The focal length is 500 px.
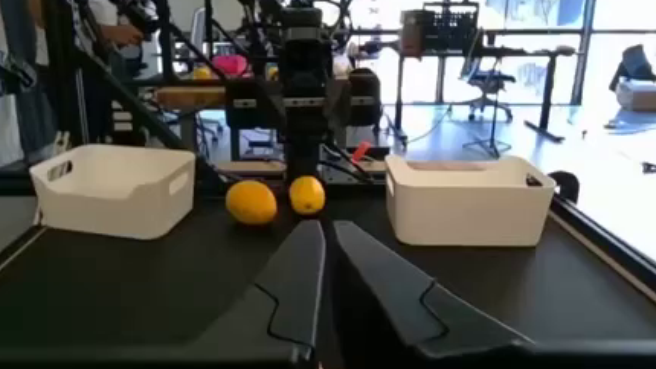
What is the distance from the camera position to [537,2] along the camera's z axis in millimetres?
4027

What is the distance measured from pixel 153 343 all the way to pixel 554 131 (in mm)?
4060

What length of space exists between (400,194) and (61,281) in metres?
0.40

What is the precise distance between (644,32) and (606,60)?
12.79 inches

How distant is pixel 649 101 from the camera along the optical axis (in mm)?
3934

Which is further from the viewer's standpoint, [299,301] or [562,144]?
[562,144]

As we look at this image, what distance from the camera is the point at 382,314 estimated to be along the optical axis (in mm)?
70

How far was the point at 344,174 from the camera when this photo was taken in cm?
81.1

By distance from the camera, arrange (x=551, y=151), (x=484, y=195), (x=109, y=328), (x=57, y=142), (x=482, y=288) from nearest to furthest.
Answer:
(x=109, y=328), (x=482, y=288), (x=484, y=195), (x=57, y=142), (x=551, y=151)

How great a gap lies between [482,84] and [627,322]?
361.6cm

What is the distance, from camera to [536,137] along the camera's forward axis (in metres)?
3.97

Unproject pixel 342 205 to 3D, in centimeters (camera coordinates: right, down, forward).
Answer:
(2.0, 3.0, 74.4)

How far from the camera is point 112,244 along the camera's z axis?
2.019ft

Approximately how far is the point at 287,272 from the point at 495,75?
159.55 inches

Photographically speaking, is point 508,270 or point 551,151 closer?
point 508,270

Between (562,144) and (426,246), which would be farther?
(562,144)

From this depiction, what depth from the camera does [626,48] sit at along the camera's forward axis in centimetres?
405.4

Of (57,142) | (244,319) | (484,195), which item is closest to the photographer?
(244,319)

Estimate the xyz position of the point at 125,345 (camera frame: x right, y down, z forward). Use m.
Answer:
(-0.179, 0.143, 0.433)

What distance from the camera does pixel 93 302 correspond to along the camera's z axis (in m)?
0.49

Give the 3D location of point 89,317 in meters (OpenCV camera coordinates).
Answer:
(-0.231, 0.129, 0.468)

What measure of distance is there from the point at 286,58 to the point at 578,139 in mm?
3875

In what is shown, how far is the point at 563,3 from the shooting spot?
13.228 feet
